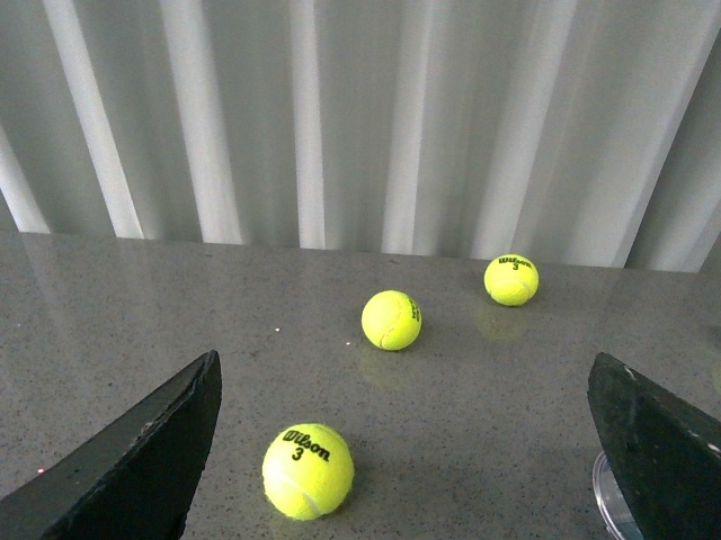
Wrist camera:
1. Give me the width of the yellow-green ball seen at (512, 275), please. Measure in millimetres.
About 66 millimetres.
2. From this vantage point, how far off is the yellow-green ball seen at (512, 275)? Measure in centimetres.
I'd say 57.5 centimetres.
